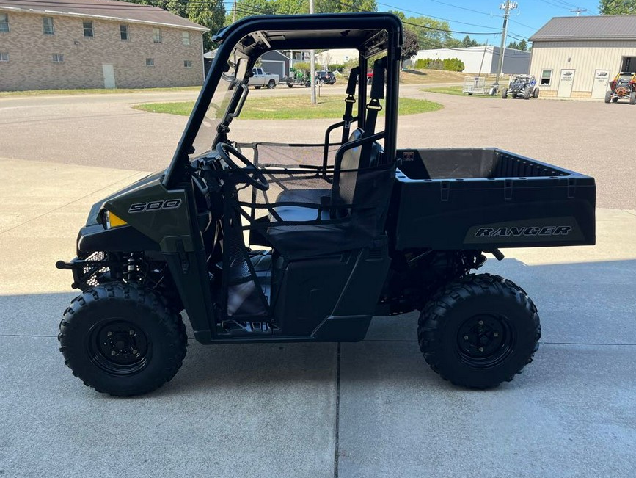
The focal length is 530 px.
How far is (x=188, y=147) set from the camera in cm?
273

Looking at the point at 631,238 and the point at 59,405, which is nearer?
the point at 59,405

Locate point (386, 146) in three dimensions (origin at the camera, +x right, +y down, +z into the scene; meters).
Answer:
(0.36, -0.48, 2.75)

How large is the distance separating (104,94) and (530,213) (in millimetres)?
34009

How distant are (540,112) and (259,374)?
76.4ft

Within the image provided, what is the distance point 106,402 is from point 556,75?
40317 mm

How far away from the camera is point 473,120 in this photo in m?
19.1

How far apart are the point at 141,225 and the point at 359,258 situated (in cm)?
118

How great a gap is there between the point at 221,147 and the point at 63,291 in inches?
94.8

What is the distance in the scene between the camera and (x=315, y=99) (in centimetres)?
2391

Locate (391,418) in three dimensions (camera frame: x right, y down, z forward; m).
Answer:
(0.40, 0.98, 2.87)

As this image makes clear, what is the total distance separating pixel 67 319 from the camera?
9.49 feet

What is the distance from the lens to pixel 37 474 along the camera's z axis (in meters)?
2.47

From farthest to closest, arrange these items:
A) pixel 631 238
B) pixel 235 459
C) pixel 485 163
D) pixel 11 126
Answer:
pixel 11 126 → pixel 631 238 → pixel 485 163 → pixel 235 459

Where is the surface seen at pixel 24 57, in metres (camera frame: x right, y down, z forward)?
(-18.84, -11.63, 33.83)

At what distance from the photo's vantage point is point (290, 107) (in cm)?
2133

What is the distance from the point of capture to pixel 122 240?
284 centimetres

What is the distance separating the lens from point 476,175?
14.4 feet

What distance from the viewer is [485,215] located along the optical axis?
2.92 metres

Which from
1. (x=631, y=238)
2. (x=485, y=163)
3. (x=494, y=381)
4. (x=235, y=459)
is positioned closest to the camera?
(x=235, y=459)

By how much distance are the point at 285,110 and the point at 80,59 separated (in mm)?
24527

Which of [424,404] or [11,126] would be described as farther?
[11,126]

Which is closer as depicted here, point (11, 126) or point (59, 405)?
point (59, 405)
